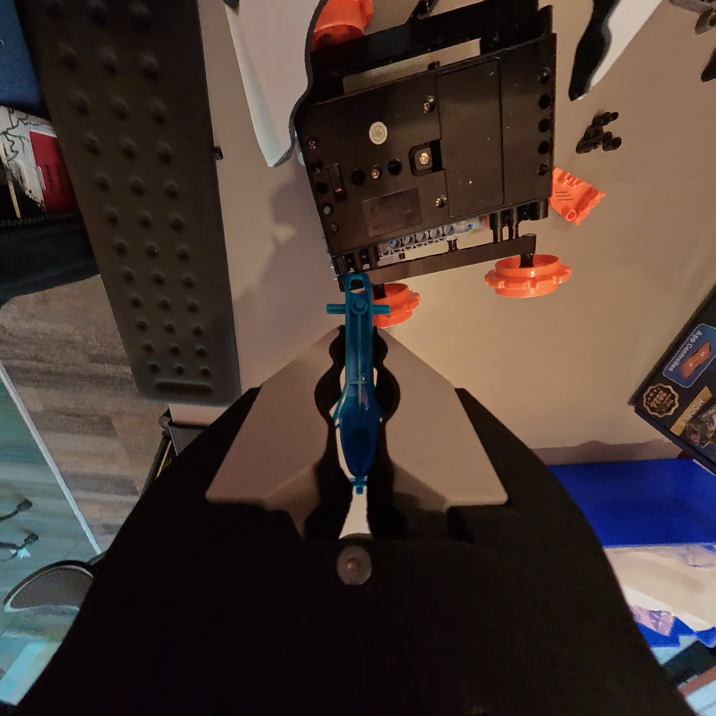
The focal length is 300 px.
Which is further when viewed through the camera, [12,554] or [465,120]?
[12,554]

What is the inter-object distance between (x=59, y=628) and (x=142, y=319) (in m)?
4.257

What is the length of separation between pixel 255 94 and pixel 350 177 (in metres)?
0.042

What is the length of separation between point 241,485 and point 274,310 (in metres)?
0.225

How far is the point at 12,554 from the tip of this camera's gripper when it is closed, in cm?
340.9

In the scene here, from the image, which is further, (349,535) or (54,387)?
(54,387)

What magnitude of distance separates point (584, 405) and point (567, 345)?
0.265 feet

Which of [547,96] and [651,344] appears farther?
[651,344]

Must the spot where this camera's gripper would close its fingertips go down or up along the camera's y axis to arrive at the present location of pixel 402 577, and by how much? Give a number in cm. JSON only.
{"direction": "down", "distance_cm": 5.0}

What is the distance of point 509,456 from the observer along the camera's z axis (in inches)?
2.87

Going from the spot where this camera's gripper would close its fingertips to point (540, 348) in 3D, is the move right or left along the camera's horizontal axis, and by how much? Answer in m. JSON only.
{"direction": "right", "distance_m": 0.174}

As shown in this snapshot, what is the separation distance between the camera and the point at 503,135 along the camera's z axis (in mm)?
122

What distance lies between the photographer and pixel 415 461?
7.1cm

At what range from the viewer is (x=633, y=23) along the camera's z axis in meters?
0.098

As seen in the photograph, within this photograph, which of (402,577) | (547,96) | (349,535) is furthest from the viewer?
(349,535)

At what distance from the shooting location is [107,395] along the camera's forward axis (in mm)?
1554

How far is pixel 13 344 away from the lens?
1.422 metres

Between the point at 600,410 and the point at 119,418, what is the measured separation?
204.6 centimetres

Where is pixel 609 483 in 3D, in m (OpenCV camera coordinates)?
(0.272, 0.136, 0.324)

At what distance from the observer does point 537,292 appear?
0.492 ft

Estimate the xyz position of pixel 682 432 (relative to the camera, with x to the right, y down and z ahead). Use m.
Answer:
(0.283, 0.064, 0.262)

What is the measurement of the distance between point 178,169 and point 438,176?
0.185 m

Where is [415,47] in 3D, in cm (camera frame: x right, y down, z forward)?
(2.2, -11.7, 11.3)

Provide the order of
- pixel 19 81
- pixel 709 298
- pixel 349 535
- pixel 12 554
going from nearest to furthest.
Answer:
pixel 19 81, pixel 709 298, pixel 349 535, pixel 12 554

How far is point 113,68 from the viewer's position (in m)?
0.182

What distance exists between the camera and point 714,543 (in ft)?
0.839

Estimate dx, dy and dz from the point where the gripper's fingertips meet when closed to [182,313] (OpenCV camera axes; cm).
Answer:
(-15.0, -2.3, 10.4)
